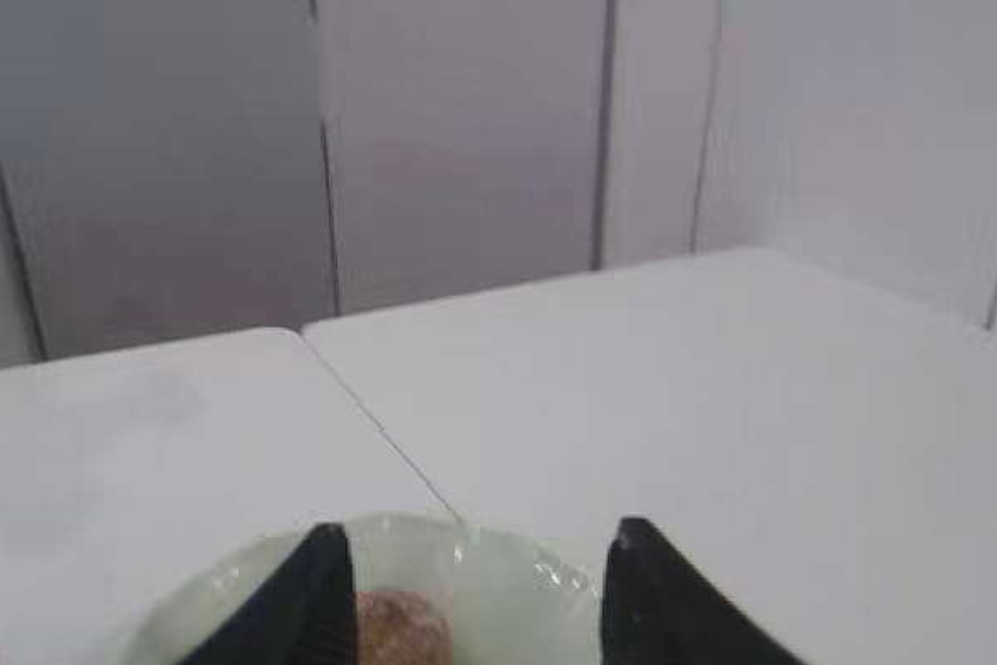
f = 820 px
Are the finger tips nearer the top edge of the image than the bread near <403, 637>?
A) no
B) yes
B) yes

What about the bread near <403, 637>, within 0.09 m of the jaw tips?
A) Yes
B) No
B) No

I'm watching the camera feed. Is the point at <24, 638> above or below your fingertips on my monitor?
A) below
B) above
A) below

